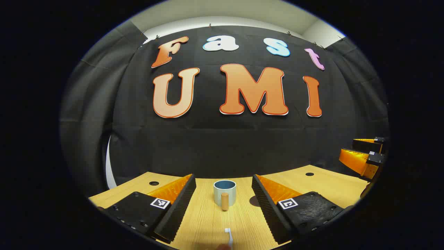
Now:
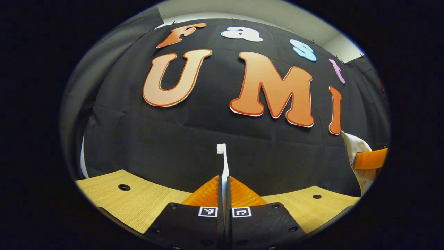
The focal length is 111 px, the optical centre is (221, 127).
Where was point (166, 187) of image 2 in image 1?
hidden
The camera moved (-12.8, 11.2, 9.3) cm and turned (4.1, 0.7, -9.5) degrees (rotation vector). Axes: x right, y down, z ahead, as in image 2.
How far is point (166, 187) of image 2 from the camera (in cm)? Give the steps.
In image 1: hidden, so can't triangulate
Depth ≈ 37.2 cm
